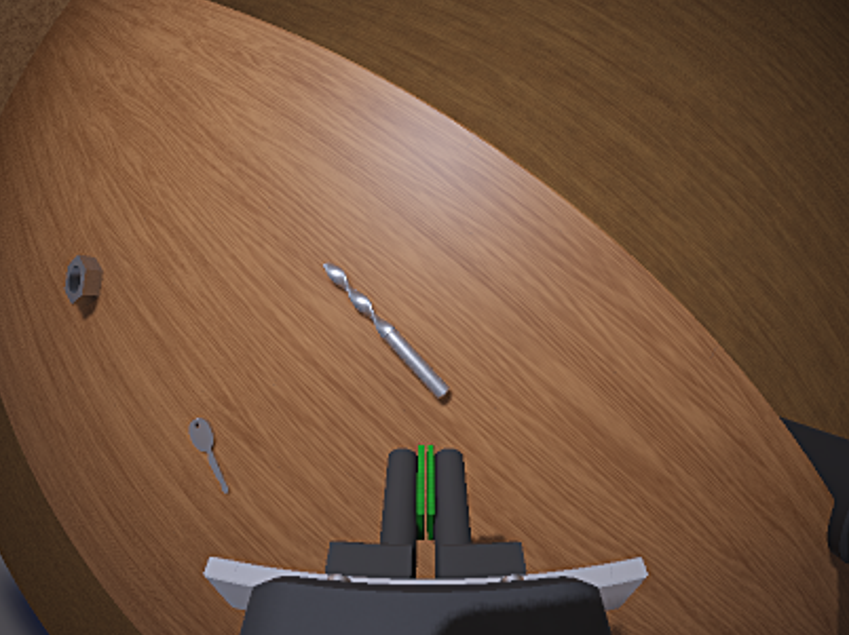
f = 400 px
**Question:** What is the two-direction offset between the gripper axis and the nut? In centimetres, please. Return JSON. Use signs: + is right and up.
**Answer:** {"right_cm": -28.9, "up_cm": 1.3}

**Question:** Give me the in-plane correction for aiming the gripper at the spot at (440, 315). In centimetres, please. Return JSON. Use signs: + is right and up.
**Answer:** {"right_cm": 0.7, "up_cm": 0.1}

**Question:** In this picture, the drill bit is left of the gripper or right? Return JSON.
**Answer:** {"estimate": "left"}

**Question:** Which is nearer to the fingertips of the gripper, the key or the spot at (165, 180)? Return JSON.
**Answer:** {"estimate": "key"}

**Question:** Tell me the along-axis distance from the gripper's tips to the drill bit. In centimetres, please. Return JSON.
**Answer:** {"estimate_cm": 9.4}

